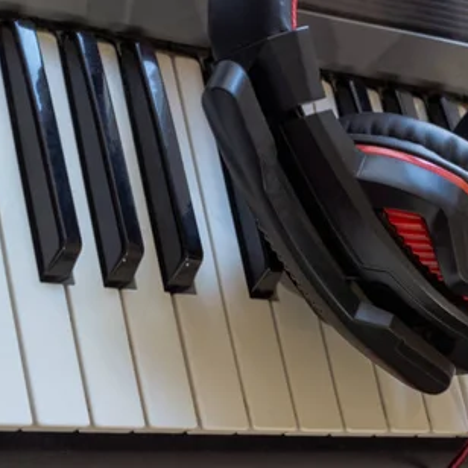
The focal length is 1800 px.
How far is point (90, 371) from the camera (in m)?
0.53
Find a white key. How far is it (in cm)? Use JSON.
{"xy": [20, 257], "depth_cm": 53.2}
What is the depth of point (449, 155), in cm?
51.2
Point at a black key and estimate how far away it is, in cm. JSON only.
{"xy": [40, 152], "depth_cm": 55.0}
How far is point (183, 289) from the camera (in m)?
0.56
